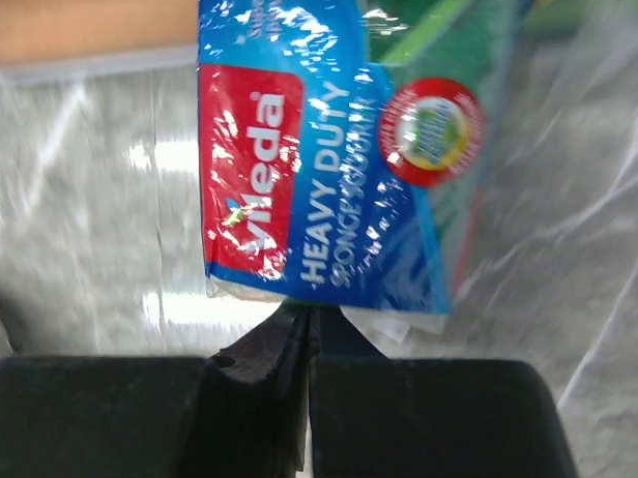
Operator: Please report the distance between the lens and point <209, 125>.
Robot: Close to 11.0 cm.
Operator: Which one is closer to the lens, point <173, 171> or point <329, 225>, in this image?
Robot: Point <329, 225>, it seems.
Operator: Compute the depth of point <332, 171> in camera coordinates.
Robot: About 10.6 cm.
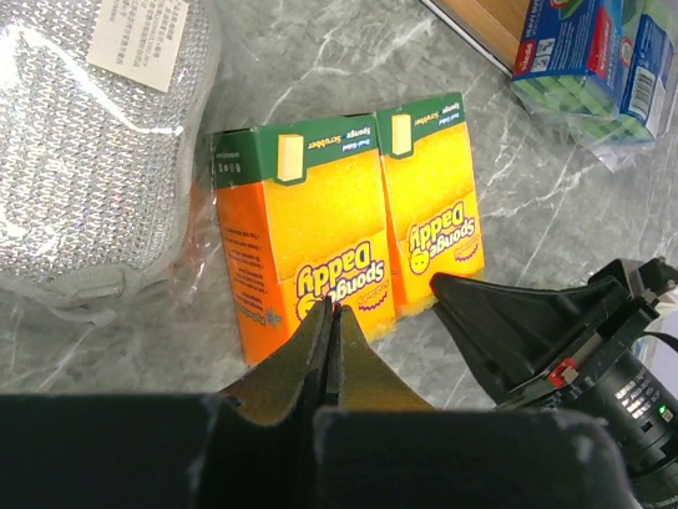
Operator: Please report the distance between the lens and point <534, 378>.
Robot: Close to 27.8 cm.
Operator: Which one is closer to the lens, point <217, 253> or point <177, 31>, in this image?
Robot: Point <177, 31>, it seems.
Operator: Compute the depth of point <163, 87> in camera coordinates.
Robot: About 19.9 cm.
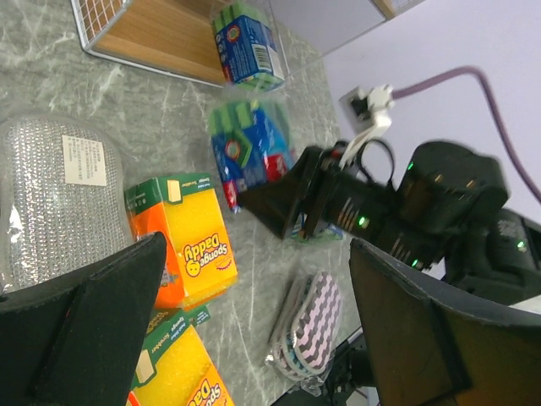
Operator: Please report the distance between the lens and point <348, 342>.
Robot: Close to 63.6 cm.
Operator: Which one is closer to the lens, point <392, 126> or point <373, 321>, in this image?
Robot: Point <373, 321>, it seems.
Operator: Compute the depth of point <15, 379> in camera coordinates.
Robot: About 6.6 cm.
